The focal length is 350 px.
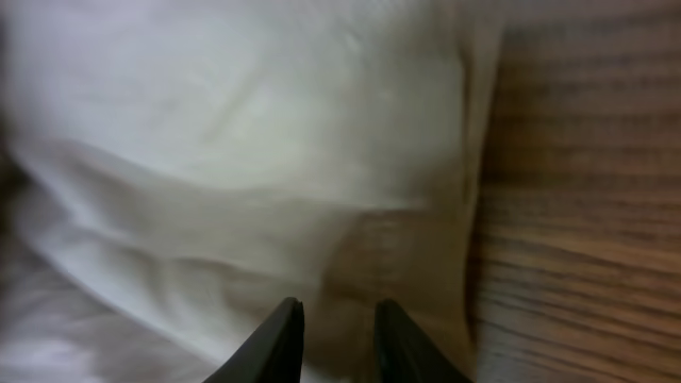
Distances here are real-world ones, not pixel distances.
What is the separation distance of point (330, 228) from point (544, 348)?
0.09 m

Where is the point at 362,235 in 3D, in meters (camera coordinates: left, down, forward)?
(-0.010, 0.018, 0.139)

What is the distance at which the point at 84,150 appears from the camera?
0.18m

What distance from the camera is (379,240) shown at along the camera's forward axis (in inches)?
5.43

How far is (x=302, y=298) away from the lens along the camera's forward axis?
0.16 m

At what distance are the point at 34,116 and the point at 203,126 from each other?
0.12 metres

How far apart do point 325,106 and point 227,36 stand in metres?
0.05

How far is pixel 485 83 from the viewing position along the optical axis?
10.8 centimetres

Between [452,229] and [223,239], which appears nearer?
[452,229]

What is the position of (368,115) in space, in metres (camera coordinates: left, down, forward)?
(-0.011, -0.027, 0.124)

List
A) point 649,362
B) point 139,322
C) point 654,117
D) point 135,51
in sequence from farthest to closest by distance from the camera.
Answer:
point 139,322
point 135,51
point 649,362
point 654,117

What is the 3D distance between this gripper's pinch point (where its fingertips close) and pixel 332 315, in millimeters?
66

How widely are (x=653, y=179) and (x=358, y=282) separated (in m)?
0.10

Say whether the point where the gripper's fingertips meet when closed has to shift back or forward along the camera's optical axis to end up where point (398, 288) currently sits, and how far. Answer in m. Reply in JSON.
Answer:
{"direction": "forward", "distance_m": 0.047}

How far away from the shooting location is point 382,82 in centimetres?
11.9

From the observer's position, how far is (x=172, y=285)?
0.620ft

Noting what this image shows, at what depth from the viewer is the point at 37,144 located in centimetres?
19.6

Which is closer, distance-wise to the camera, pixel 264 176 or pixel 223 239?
pixel 264 176

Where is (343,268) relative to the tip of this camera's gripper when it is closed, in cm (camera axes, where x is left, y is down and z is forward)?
(-0.3, -0.1, 5.3)

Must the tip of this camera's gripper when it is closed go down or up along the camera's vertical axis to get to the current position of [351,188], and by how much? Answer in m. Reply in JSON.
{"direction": "up", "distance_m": 0.035}

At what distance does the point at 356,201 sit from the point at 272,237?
4.6 centimetres

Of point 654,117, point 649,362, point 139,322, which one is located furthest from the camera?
point 139,322

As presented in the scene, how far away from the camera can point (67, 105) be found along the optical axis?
0.591 feet

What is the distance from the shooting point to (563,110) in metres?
0.10

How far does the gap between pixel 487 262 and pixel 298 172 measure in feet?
0.26

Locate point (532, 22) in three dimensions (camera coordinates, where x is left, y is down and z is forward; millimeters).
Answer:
(-56, -48, 99)

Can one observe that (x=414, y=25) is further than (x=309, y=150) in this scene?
No
